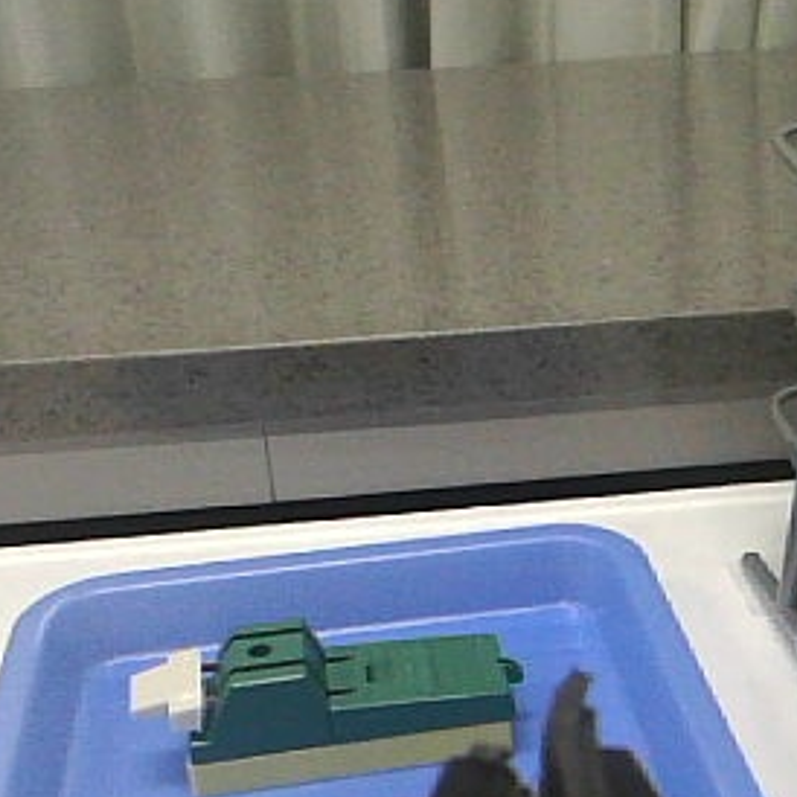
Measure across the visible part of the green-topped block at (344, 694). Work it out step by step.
Actual span ~ 13.1 cm
Opposite edges: (171, 718), (520, 670)
Span in the image = sqrt((520 - 171)**2 + (718 - 670)**2) = 352 px
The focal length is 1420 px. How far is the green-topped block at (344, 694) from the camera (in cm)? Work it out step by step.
Distance = focal length * actual span / span in the image = 1420 * 13.1 / 352 = 52.8 cm
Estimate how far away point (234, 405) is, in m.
0.687
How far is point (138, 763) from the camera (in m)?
0.545
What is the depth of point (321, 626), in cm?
61.8
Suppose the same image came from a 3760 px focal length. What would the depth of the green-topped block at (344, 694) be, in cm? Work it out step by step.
Distance = focal length * actual span / span in the image = 3760 * 13.1 / 352 = 139.9 cm
